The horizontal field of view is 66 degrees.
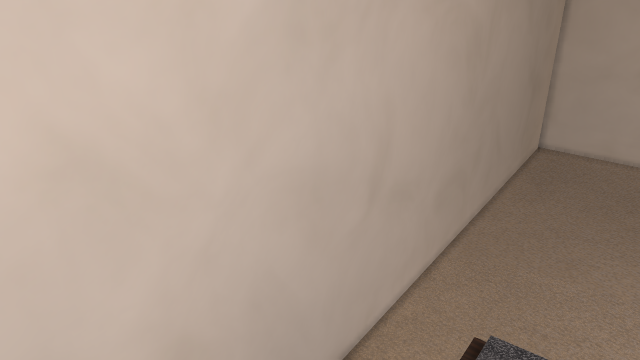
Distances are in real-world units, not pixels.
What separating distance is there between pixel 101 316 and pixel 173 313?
0.526 ft

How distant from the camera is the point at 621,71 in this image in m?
2.87

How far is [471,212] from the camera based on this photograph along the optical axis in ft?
8.00

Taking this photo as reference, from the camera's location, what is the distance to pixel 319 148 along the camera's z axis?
1.23 metres

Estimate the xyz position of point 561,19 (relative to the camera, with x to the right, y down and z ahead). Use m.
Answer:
(1.438, -0.956, 2.934)

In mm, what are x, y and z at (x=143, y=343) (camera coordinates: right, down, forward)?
(-332, 307, 926)

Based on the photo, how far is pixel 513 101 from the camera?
2.54m

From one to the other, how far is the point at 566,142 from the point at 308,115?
2.61 m

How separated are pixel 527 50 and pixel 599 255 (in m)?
1.06

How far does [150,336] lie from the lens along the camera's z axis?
0.94 meters

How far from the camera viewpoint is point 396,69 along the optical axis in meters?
1.45

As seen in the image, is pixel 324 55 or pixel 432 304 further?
pixel 432 304

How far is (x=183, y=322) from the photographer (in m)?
1.00

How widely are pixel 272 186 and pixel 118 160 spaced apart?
1.307 ft

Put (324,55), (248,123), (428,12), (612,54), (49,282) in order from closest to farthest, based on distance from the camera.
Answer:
(49,282) < (248,123) < (324,55) < (428,12) < (612,54)

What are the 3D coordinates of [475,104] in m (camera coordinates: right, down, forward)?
(0.658, -0.320, 2.085)

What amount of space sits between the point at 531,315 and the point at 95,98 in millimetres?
1695

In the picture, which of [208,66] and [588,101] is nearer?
[208,66]

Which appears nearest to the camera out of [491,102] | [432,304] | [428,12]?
[428,12]

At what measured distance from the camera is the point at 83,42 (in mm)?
695

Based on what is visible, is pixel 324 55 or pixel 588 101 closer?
pixel 324 55

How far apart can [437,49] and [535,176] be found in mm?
1597

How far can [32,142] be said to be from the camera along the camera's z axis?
2.210ft
